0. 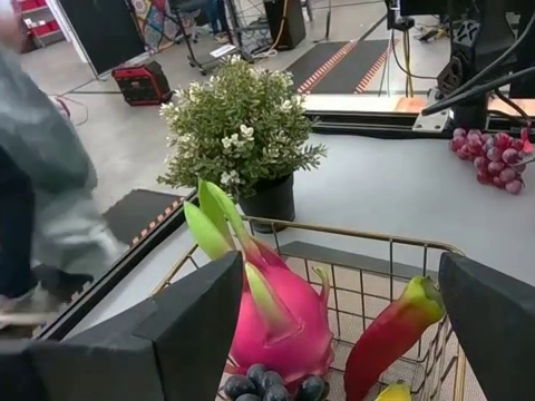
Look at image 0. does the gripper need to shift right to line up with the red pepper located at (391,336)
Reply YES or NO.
YES

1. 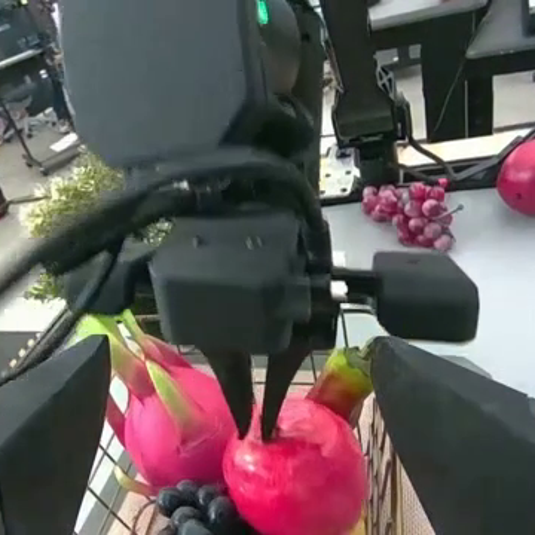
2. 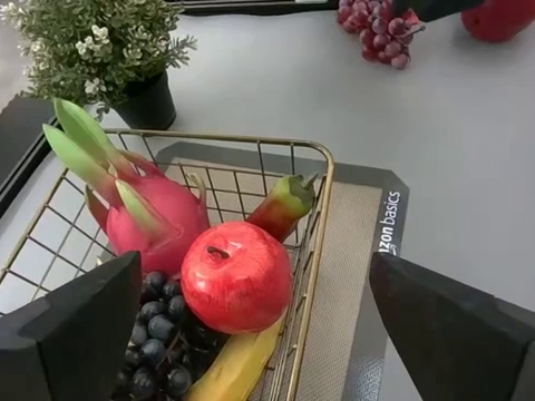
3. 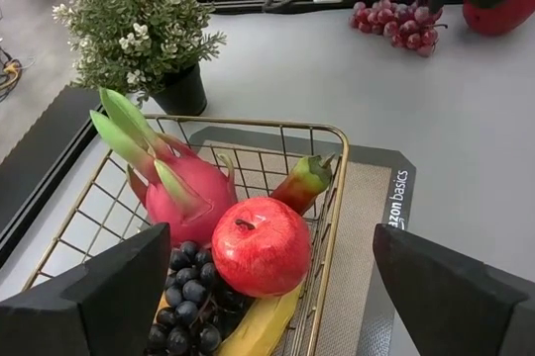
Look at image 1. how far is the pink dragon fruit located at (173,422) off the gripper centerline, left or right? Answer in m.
left 0.027

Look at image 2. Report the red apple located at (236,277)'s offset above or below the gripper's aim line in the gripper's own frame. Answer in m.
down 0.069

